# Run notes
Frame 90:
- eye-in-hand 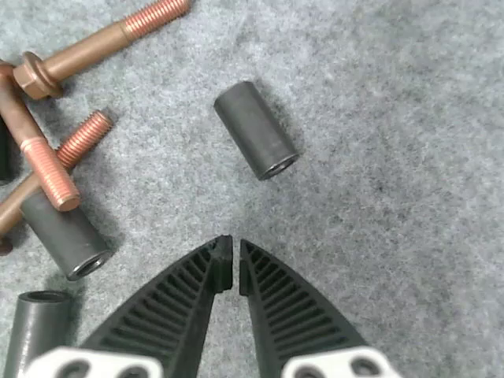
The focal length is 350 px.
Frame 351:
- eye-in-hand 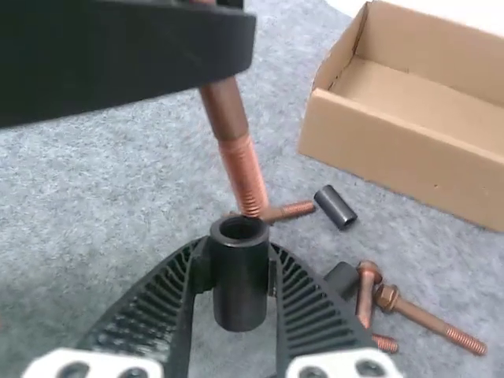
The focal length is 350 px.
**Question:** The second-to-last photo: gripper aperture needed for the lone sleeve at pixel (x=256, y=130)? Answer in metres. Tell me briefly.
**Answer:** Best guess: 0.017 m.

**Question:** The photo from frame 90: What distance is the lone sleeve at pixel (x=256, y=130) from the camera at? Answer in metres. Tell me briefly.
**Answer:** About 0.128 m from the camera.

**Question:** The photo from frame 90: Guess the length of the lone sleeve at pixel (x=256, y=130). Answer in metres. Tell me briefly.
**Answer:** Roughly 0.037 m.

